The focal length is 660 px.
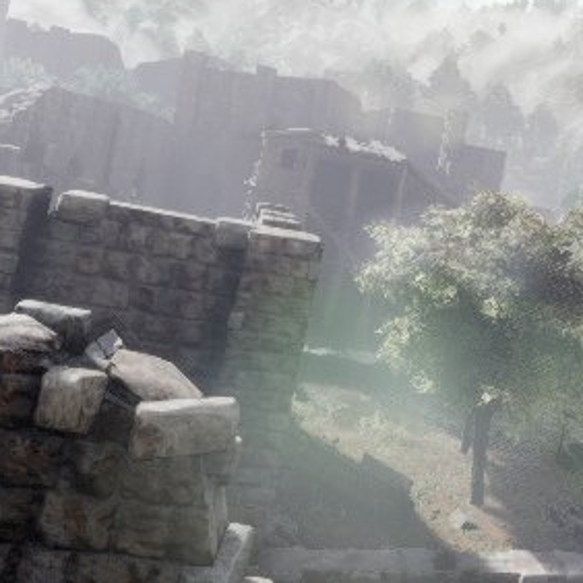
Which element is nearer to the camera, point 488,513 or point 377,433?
point 488,513

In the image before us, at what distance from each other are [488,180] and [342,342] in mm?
32440

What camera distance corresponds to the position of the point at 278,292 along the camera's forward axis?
11922 millimetres

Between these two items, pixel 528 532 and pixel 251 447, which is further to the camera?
pixel 528 532

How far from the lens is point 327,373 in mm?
27643

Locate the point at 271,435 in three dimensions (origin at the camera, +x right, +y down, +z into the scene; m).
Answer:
(-0.21, 2.38, 12.41)

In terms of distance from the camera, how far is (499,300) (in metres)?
15.8

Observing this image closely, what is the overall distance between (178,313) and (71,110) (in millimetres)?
23354

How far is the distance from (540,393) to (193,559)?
1086cm

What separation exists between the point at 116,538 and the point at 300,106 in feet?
139

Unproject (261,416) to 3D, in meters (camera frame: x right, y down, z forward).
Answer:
(-0.39, 2.05, 12.33)

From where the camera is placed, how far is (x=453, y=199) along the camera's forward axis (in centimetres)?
3404

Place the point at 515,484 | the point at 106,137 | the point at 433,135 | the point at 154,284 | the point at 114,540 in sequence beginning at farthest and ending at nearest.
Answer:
the point at 433,135 → the point at 106,137 → the point at 515,484 → the point at 154,284 → the point at 114,540

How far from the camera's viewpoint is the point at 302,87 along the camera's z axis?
45248 millimetres

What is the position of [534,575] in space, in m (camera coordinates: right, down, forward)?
(4.94, 5.58, 13.70)

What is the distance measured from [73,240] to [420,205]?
24.8 m

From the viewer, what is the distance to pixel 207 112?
46.5 metres

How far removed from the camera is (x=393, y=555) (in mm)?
13893

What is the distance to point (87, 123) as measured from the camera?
112 feet

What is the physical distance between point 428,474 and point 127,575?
15.5 m

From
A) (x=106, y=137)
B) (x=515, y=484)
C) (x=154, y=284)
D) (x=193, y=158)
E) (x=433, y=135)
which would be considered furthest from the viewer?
(x=433, y=135)

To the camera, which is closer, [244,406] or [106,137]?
[244,406]

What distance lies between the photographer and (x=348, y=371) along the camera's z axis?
27480 millimetres
